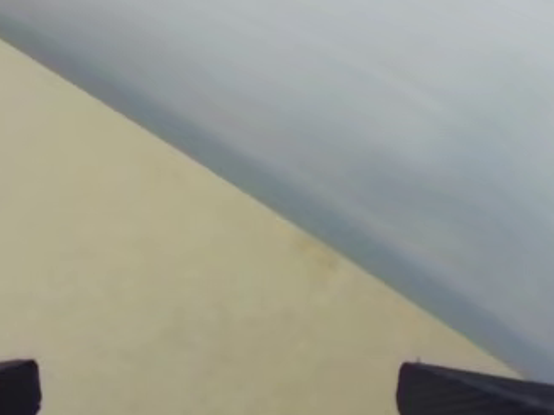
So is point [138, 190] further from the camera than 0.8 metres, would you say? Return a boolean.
False
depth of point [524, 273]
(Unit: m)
Close to 0.548 metres.
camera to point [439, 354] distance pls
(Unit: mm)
454 millimetres.
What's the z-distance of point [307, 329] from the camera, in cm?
I'd estimate 44.4 centimetres.
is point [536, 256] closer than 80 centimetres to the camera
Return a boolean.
True
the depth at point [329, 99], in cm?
It's roughly 58.3 centimetres from the lens.
